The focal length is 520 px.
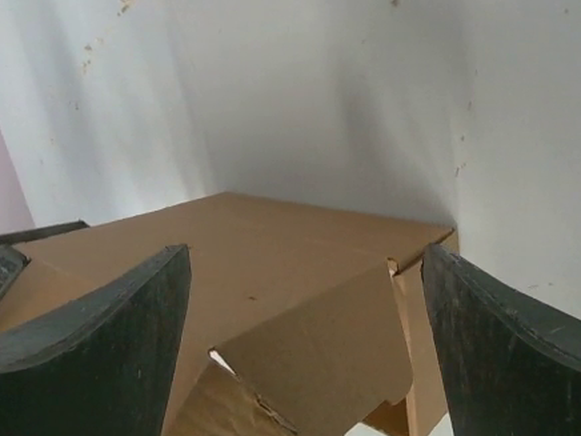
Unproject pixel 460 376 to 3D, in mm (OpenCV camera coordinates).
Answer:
(38, 35, 116)

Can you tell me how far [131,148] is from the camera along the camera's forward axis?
0.46m

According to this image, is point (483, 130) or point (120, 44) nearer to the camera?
point (483, 130)

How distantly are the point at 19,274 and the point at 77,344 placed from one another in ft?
0.65

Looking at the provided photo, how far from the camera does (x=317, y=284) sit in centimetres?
20.3

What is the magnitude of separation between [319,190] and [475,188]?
0.10 metres

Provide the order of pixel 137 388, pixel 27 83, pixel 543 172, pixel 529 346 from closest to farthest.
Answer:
pixel 529 346 < pixel 137 388 < pixel 543 172 < pixel 27 83

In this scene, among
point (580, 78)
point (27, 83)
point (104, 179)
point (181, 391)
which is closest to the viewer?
point (181, 391)

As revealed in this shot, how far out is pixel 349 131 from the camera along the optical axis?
29.1cm

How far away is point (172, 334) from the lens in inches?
5.25

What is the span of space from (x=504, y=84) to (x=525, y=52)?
0.052ft

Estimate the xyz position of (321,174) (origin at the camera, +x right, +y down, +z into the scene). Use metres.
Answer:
(0.018, -0.027, 0.314)

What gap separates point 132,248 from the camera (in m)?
0.27

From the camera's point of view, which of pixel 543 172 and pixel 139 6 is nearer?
pixel 543 172

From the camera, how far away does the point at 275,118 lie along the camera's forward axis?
328 millimetres

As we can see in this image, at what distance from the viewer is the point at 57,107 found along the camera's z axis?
0.55 m

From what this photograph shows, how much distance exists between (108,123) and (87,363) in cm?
43.0

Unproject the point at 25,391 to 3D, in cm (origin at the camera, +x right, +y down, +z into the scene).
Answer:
(-3.3, 2.2, 6.8)

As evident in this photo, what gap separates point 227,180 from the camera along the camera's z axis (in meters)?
0.38

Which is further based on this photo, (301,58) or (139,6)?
(139,6)

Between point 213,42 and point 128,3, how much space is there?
108 millimetres

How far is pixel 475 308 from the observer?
0.343 feet

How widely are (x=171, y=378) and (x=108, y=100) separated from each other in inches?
15.29
